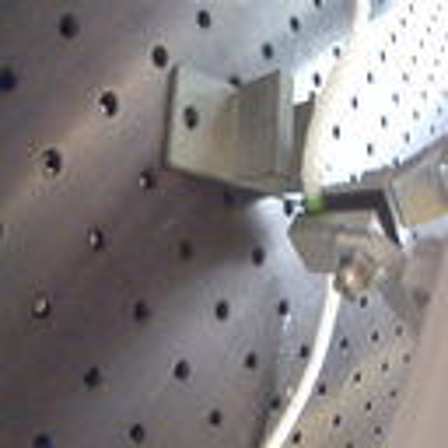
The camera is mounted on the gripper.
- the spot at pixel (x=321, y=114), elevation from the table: 0.04 m
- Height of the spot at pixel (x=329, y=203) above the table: 0.03 m
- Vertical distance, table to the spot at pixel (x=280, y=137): 0.03 m
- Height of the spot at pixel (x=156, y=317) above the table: 0.00 m
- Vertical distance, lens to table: 0.12 m
